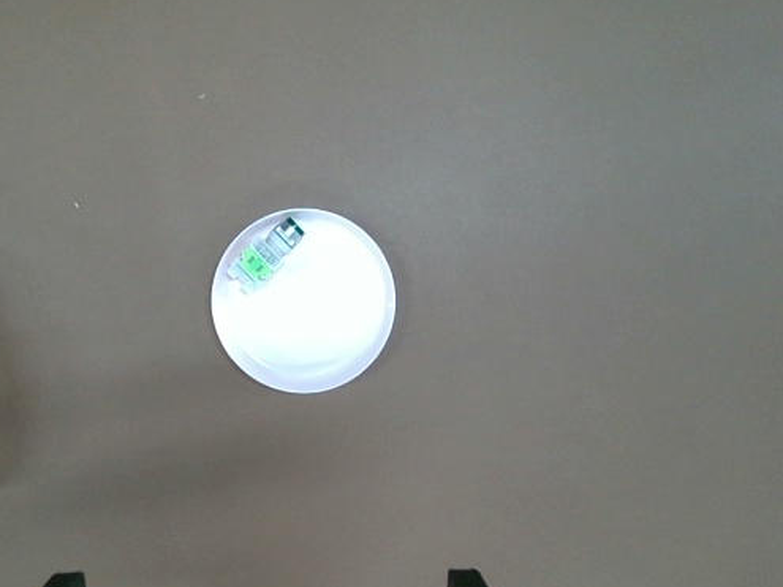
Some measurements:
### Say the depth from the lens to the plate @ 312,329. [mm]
623

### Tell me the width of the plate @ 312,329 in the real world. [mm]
182

